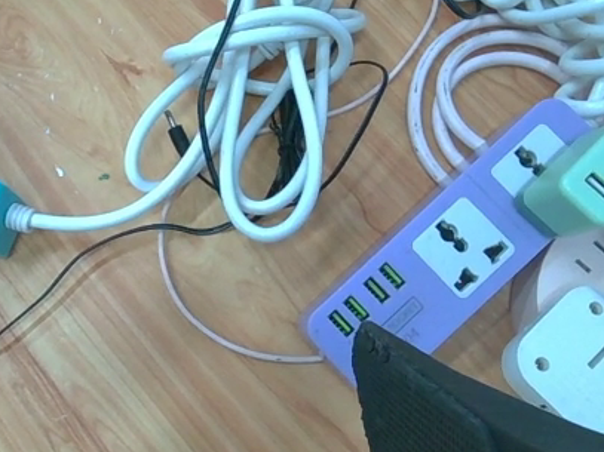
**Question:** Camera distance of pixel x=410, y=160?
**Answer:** About 0.356 m.

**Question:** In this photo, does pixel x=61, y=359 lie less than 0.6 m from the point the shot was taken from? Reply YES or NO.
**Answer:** YES

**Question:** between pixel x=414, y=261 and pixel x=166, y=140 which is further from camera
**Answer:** Pixel x=166, y=140 is more distant.

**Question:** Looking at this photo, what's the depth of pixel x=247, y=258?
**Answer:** 0.331 m.

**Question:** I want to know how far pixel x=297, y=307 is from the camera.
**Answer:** About 0.326 m from the camera.

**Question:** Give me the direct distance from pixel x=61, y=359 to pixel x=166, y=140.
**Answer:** They're about 0.130 m apart.

